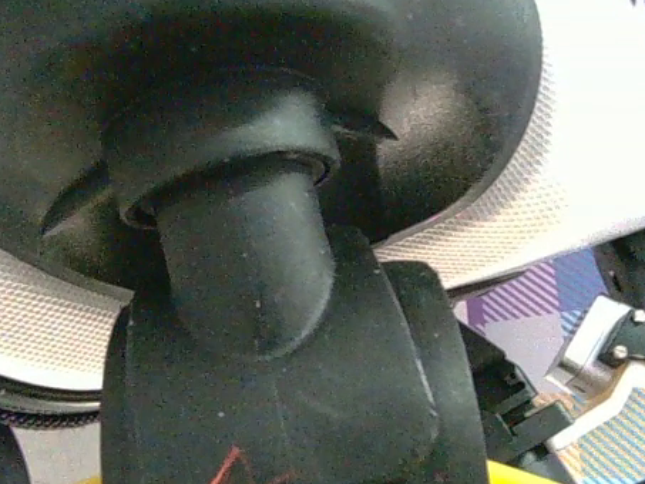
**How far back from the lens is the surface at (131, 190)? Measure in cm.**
Around 5 centimetres

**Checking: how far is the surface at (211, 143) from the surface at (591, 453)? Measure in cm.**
Around 63 centimetres

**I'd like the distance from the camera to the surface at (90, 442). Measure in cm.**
Around 25 centimetres

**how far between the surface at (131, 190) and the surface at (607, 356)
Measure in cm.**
Around 23 centimetres

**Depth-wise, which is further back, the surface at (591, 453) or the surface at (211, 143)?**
The surface at (591, 453)

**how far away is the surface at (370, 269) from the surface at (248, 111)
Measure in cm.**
Around 2 centimetres

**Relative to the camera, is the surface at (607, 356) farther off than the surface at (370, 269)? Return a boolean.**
True

